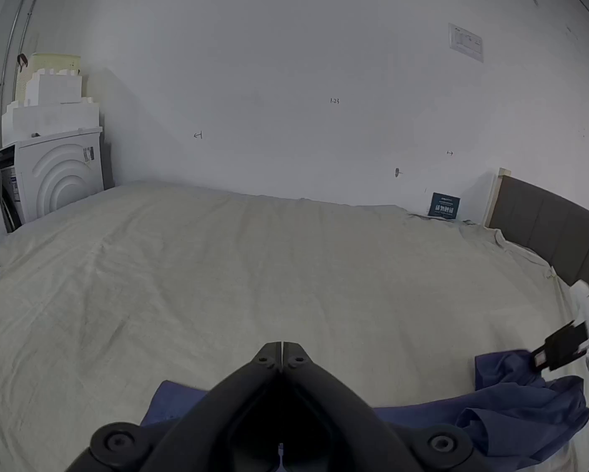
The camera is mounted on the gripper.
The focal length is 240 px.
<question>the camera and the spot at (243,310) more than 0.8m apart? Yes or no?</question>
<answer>no</answer>
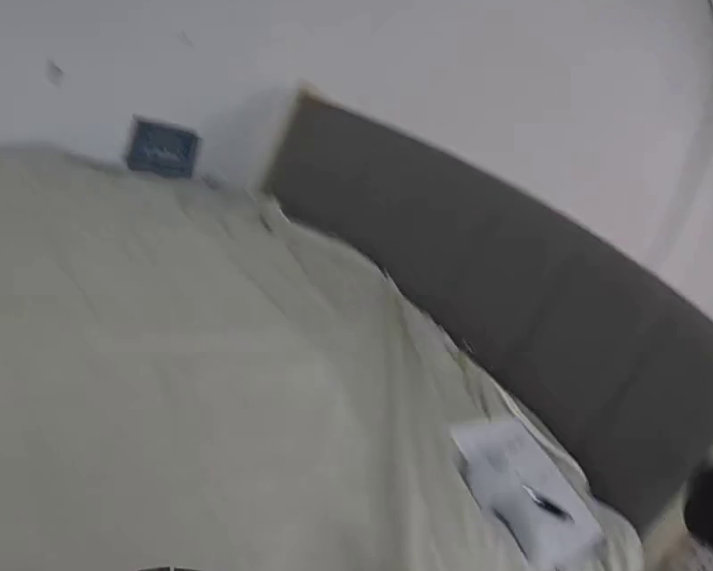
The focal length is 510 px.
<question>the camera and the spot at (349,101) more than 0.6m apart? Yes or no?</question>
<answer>yes</answer>
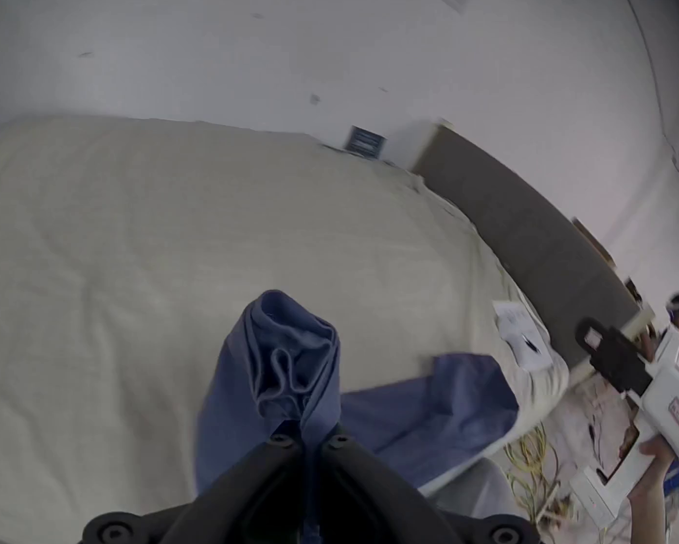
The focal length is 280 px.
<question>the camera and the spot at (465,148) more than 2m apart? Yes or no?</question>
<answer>no</answer>
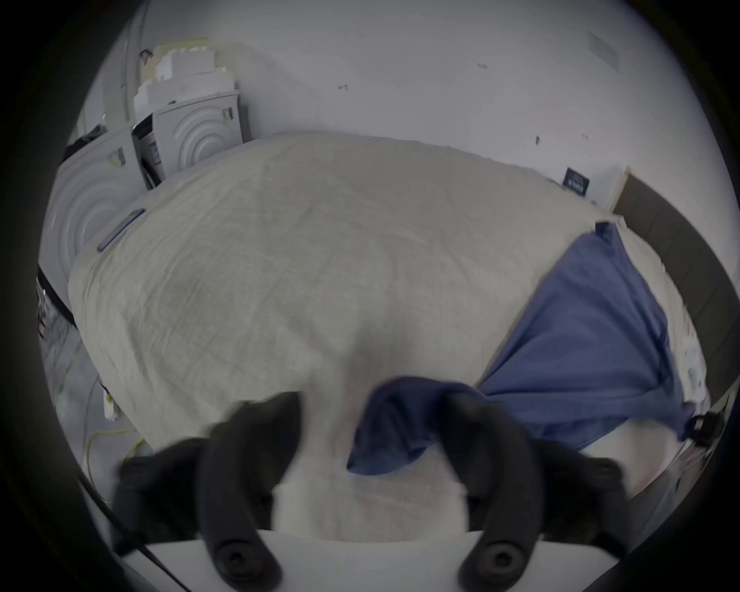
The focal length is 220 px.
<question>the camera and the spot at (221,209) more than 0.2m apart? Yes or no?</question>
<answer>yes</answer>
